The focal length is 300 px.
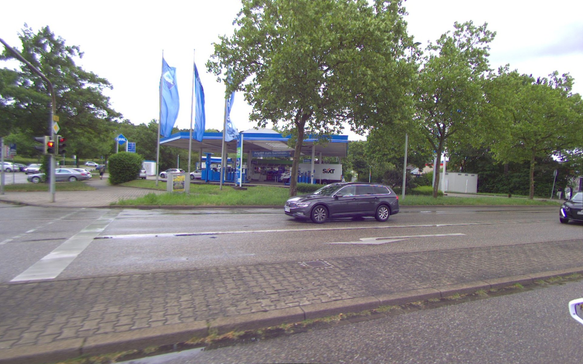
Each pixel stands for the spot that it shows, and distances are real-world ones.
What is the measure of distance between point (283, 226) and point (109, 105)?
67.4 ft

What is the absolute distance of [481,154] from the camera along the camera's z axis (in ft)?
151

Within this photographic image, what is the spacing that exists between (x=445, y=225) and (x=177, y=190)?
42.7ft

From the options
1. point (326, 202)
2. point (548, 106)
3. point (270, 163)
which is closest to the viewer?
point (326, 202)

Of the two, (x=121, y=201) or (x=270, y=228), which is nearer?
(x=270, y=228)

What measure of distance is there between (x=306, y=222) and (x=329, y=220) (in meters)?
1.16

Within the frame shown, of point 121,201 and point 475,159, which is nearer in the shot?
point 121,201

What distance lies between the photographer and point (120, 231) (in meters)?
7.22

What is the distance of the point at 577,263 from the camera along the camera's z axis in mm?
5511

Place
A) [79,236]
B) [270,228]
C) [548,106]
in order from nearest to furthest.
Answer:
[79,236]
[270,228]
[548,106]

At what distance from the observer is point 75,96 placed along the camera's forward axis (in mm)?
20037

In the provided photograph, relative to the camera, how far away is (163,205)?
1405 centimetres

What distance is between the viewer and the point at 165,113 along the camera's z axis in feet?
77.5

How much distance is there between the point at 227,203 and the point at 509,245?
11.6 m

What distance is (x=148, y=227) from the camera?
315 inches

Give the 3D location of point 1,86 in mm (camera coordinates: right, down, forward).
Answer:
(-16511, -5230, 17239)

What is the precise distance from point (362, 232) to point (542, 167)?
4616 centimetres

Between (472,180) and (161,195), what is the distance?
42545mm

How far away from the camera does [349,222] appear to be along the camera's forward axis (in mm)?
10225

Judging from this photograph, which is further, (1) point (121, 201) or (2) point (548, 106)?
(2) point (548, 106)

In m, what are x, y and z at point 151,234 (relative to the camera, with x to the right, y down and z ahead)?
(-3.29, 1.19, 7.05)

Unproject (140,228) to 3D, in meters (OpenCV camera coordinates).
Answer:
(-3.91, 1.16, 7.80)

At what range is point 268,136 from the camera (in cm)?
3088
